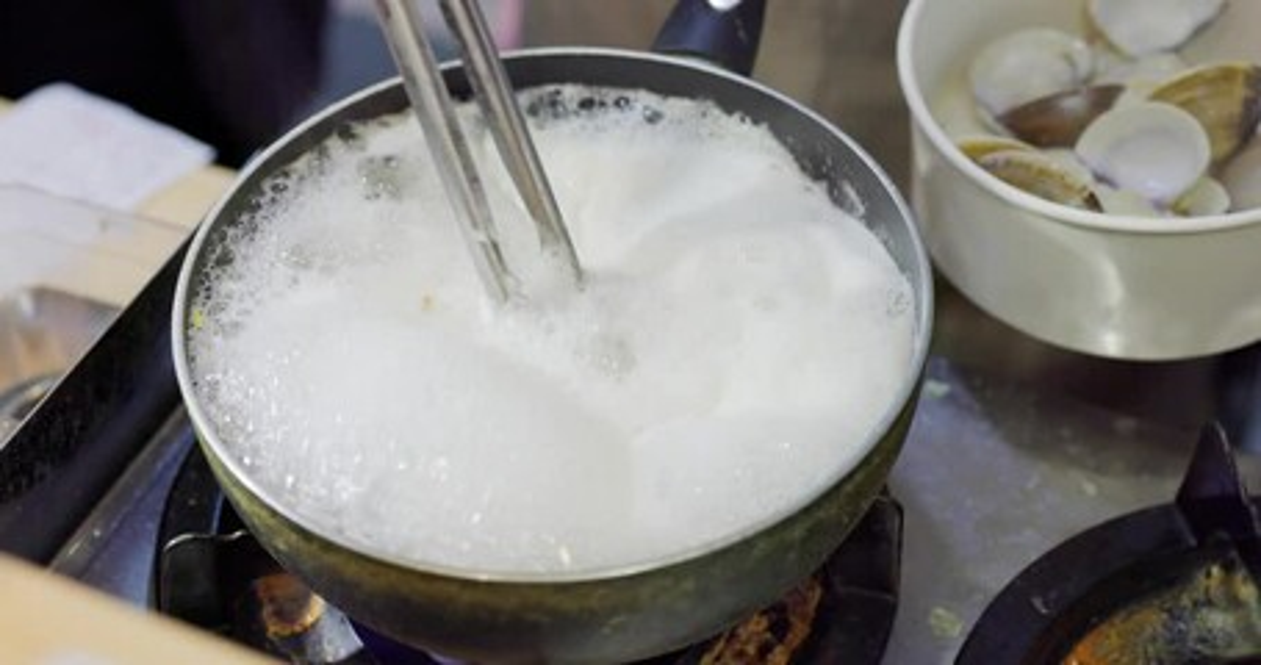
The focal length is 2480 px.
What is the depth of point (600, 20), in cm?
98.9
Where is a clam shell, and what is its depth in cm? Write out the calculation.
Position in the image: (1145, 151)
Endpoints: (1079, 142), (1206, 156)
Apparent span = sqrt((1206 - 1079)^2 + (156 - 142)^2) = 128 px
True span: about 4.2 cm
Distance = focal length * true span / apparent span = 2480 * 4.2 / 128 = 81.4 cm
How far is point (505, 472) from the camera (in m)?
0.688
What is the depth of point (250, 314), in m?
0.730
